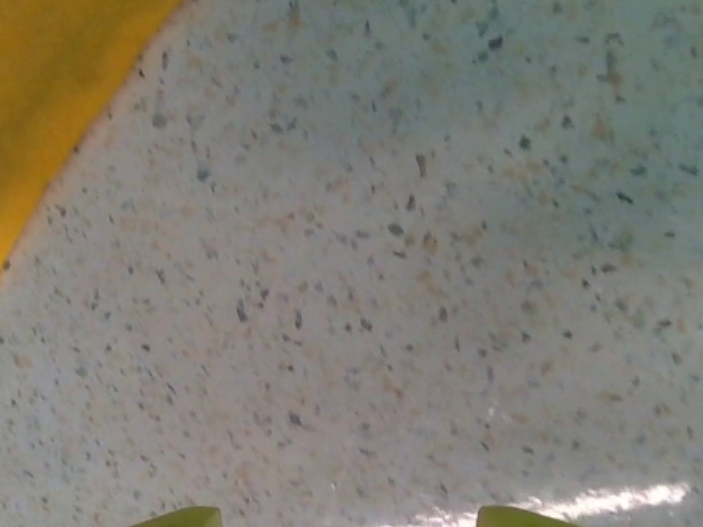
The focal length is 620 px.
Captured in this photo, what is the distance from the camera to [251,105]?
0.147m

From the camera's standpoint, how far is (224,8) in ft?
0.471

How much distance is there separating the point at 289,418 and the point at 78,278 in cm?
7.4

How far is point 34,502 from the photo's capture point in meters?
0.209

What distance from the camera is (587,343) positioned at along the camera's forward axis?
133mm

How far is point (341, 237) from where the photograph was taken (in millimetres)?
147

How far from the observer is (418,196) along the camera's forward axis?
138 millimetres

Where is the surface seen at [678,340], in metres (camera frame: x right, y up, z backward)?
(0.067, -0.016, -0.127)

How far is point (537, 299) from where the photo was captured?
0.443ft

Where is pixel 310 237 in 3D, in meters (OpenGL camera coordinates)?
(-0.010, 0.006, -0.149)

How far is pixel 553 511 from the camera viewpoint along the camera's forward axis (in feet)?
0.476

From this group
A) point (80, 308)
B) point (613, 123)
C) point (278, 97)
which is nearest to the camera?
point (613, 123)

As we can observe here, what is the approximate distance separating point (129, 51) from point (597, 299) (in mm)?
124

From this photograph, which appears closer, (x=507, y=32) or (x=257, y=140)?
(x=507, y=32)

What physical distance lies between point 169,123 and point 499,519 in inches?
4.74

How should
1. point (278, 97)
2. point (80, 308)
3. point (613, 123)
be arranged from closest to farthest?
point (613, 123) < point (278, 97) < point (80, 308)

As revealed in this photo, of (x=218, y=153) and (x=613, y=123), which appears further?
(x=218, y=153)

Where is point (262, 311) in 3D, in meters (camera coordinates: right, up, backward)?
(-0.023, -0.013, -0.159)

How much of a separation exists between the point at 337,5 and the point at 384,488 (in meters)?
0.116

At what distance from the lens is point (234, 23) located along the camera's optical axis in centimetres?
14.4

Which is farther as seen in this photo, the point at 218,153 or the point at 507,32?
the point at 218,153

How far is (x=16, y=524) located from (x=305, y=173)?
0.571 feet
